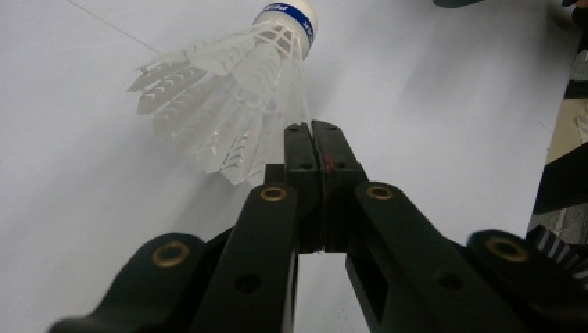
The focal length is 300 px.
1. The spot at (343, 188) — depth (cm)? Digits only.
8.6
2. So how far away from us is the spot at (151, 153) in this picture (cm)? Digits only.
14.5
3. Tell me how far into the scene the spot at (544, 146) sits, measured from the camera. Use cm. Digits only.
19.1
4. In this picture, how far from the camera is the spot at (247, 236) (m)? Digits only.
0.063
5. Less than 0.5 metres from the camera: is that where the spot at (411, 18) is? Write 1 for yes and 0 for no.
1
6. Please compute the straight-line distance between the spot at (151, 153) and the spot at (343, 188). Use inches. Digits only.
4.1
